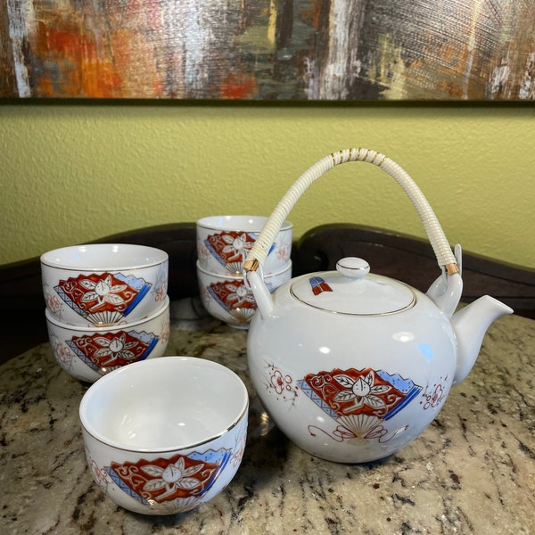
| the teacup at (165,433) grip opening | 0.09 m |
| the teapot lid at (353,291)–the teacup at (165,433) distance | 0.15 m |
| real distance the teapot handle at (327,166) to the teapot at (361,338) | 0.11 m |
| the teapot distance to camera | 0.38 m |
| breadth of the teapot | 0.17 m |
